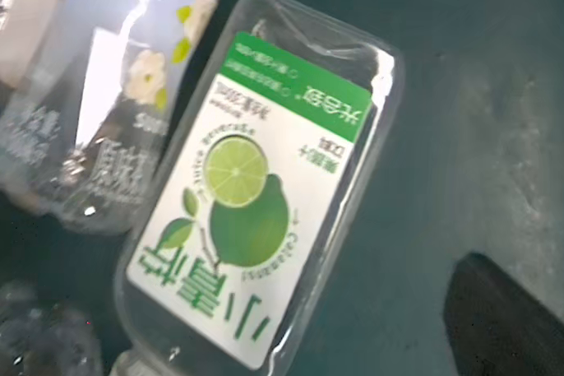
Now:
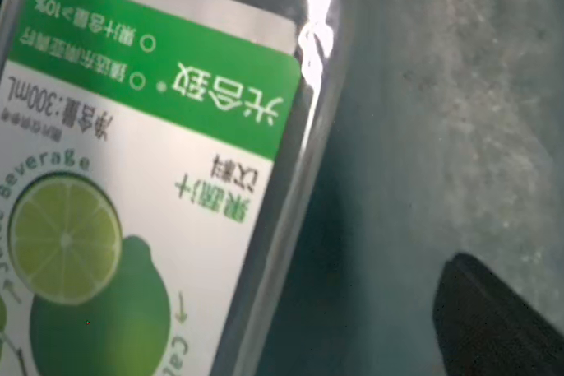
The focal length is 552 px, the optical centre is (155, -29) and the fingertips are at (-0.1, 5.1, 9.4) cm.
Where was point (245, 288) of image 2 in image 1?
[334, 208]
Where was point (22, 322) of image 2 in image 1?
[206, 213]
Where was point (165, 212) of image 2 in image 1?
[292, 164]
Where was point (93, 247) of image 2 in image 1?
[250, 177]
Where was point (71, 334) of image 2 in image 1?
[232, 223]
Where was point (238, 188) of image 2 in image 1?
[332, 155]
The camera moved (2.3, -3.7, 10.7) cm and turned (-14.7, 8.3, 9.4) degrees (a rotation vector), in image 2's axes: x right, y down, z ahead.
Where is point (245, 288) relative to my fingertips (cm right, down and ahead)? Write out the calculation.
Same point in image 1: (334, 208)
Lens distortion: small
Corrected for the turn = (334, 208) rotated by (14.7, -8.3, -9.4) degrees = (262, 26)
Parallax in y = 26 - 288 = -262 px
Pixels from centre = 26 - (-29) = 55 px
Depth = (focal length × move down - pixels from centre × move ahead) / parallax = (552 × (-3.7) - 55 × 10.7) / (-262) = (-2042.4 - 588.5) / (-262) = -2630.9 / (-262) = 10.0 cm
Right of the camera ≈ 1.6 cm
Down from the camera ≈ 5.3 cm
Offset = (right, down, depth) - fingertips = (1.6, 5.3, 10.0) - (-0.1, 5.1, 9.4) = (1.7, 0.2, 0.6) cm
Between the fingers? yes
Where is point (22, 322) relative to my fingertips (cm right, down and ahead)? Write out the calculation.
Same point in image 1: (206, 213)
Lens distortion: small
Corrected for the turn = (206, 213) rotated by (14.7, -8.3, -9.4) degrees = (150, 53)
Parallax in y = 53 - 322 = -269 px
Pixels from centre = 53 - (-29) = 82 px
Depth = (focal length × move down - pixels from centre × move ahead) / parallax = (552 × (-3.7) - 82 × 10.7) / (-269) = (-2042.4 - 877.4) / (-269) = -2919.8 / (-269) = 10.9 cm
Right of the camera ≈ -2.6 cm
Down from the camera ≈ 6.4 cm
Offset = (right, down, depth) - fingertips = (-2.6, 6.4, 10.9) - (-0.1, 5.1, 9.4) = (-2.5, 1.3, 1.5) cm
Between the fingers? no
